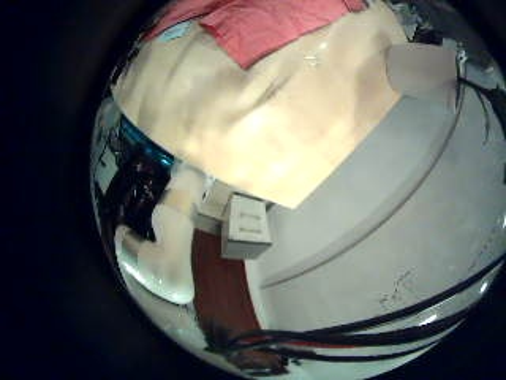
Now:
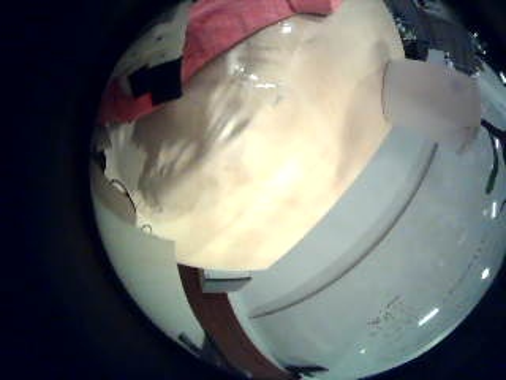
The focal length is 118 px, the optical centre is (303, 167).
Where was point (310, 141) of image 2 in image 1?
[336, 91]
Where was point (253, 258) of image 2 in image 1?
[286, 188]
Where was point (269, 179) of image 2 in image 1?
[311, 110]
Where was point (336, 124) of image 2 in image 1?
[352, 83]
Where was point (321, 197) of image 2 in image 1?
[343, 138]
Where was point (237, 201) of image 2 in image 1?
[290, 121]
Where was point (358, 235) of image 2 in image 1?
[375, 205]
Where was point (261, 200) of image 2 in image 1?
[304, 124]
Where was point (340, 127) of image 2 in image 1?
[355, 86]
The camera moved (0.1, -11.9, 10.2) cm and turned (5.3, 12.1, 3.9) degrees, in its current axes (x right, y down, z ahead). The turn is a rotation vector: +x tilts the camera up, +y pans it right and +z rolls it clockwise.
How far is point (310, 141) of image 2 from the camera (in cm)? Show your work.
In image 1: (336, 91)
Lens distortion: too large to triangulate
Depth by eye ≈ 16.2 cm
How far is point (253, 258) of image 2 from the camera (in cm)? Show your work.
In image 1: (286, 188)
Lens distortion: too large to triangulate
Depth by eye ≈ 23.0 cm
